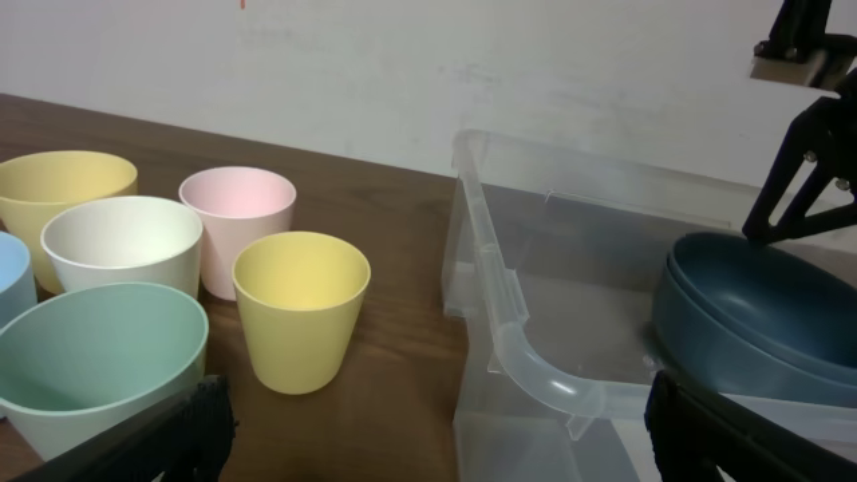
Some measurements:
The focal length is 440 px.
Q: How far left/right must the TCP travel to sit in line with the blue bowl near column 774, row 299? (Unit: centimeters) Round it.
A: 31 centimeters right
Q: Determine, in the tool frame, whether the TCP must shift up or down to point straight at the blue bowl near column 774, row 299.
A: down
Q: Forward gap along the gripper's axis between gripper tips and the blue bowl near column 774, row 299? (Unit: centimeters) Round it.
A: 26 centimeters
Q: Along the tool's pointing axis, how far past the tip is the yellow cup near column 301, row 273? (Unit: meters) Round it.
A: 0.18 meters
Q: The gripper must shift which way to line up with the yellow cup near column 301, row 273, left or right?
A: left
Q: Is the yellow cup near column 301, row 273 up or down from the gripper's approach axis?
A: down
